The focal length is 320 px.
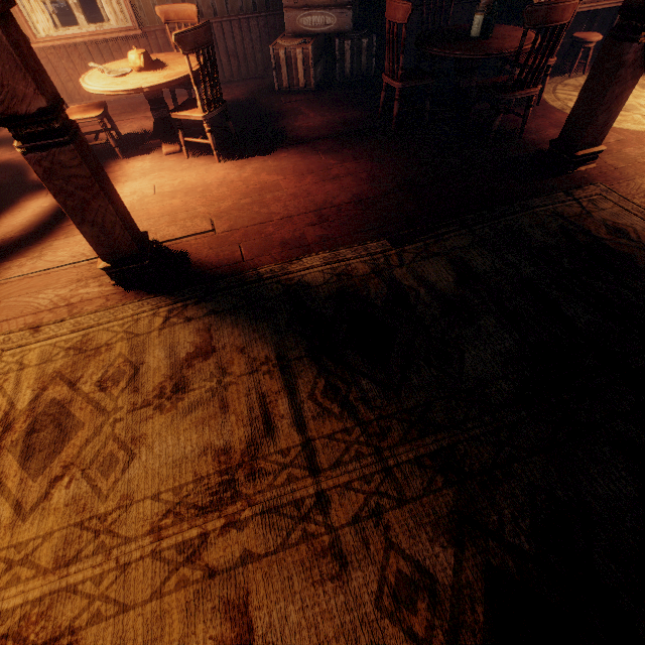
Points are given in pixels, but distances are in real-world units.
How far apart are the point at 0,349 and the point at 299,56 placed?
17.8 feet

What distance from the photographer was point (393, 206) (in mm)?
3170

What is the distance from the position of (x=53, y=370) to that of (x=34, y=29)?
19.5ft

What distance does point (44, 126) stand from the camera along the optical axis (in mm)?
1851

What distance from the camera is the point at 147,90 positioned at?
135 inches

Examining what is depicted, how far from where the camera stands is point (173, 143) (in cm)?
424

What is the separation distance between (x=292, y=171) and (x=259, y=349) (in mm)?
2472

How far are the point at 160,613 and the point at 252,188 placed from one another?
3449 millimetres

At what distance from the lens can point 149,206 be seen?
11.2ft

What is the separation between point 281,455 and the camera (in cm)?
172

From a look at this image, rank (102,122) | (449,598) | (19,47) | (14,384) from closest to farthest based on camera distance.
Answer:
(449,598) < (19,47) < (14,384) < (102,122)

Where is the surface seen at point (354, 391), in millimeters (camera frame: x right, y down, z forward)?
(189, 411, 1920)

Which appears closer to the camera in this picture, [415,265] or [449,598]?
[449,598]

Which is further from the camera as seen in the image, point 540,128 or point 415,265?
point 540,128

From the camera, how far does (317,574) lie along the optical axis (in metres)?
1.40

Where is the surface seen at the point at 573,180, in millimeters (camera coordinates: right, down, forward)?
(2549, -1436, 3270)

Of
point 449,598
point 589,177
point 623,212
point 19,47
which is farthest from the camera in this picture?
point 589,177

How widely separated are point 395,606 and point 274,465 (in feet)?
2.56

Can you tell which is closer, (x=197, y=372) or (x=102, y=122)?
(x=197, y=372)

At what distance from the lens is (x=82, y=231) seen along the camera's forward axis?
2318 millimetres

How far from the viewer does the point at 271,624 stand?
4.29 feet

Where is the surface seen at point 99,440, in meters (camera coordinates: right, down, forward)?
(-1.27, 0.67, 1.83)

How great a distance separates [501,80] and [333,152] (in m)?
2.06
